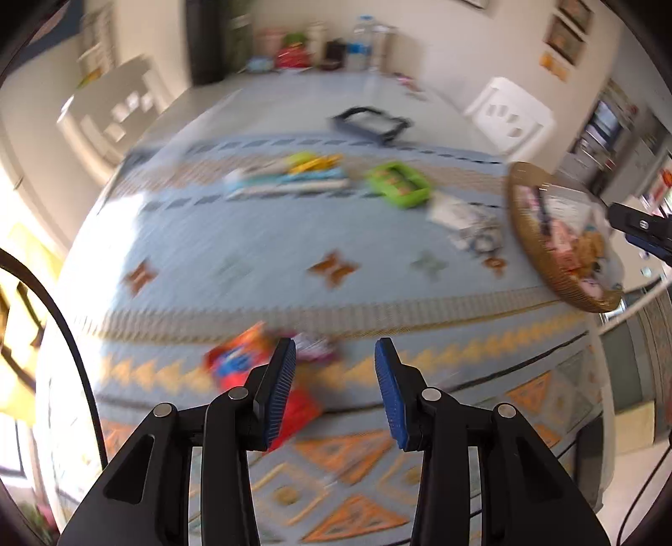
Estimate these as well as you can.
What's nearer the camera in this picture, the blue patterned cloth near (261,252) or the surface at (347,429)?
The surface at (347,429).
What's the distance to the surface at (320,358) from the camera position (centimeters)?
19.7 centimeters.
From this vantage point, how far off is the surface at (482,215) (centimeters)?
30.6 centimeters.
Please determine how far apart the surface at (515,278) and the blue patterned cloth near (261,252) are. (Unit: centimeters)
29.8 centimeters.
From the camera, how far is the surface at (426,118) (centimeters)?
47.8 centimeters.
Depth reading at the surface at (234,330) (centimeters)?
19.9 centimeters.
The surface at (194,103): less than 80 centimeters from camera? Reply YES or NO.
YES.
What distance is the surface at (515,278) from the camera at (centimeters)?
26.3 centimeters.
